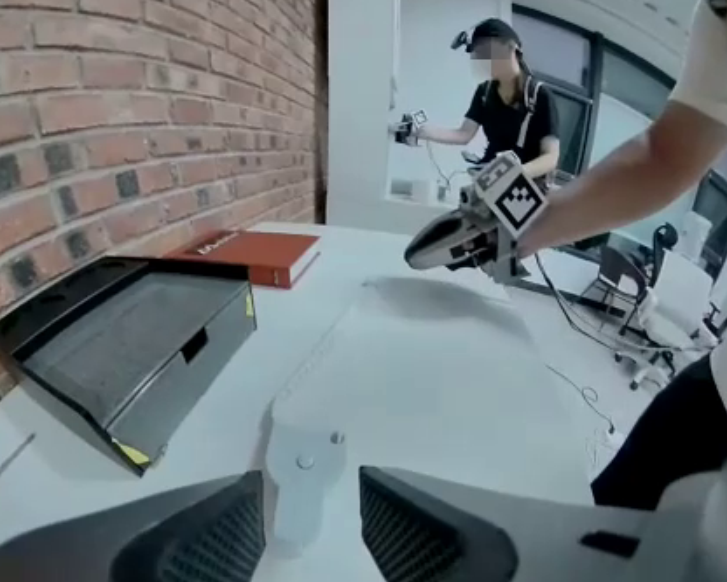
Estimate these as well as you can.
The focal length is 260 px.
- Which of the spot at pixel (408,353) and the spot at pixel (359,422) is the camera farther from?
- The spot at pixel (408,353)
- Which of the spot at pixel (235,100) and the spot at pixel (455,299) is the camera farther from?
- The spot at pixel (235,100)
- Which of the spot at pixel (521,191) and the spot at pixel (119,469) is the camera farther from?
- The spot at pixel (521,191)
- Can you tell how far the spot at pixel (88,222) is from the camera?
- Approximately 243 mm
- Distance of the spot at pixel (408,353) relative to the spot at pixel (88,222)?
- Approximately 455 mm
